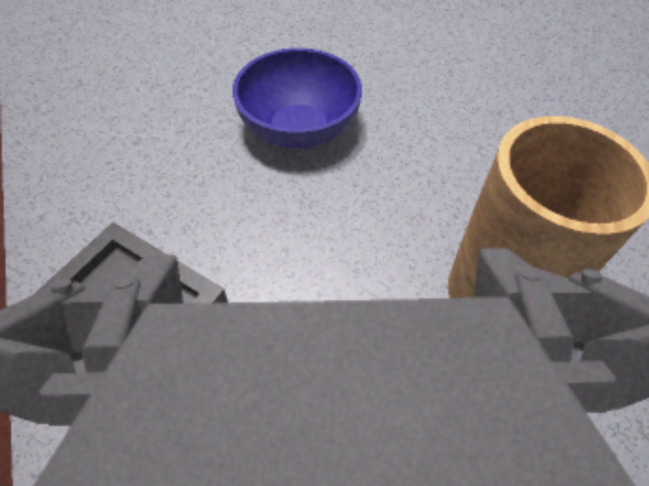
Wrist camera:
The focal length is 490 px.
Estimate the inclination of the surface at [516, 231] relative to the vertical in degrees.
0 degrees
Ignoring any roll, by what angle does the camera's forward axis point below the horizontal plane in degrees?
57 degrees
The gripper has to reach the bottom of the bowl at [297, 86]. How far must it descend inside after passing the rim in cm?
3.2 centimetres
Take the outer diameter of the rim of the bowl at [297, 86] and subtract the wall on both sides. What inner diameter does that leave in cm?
7.9 centimetres
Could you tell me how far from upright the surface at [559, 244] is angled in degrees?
0 degrees
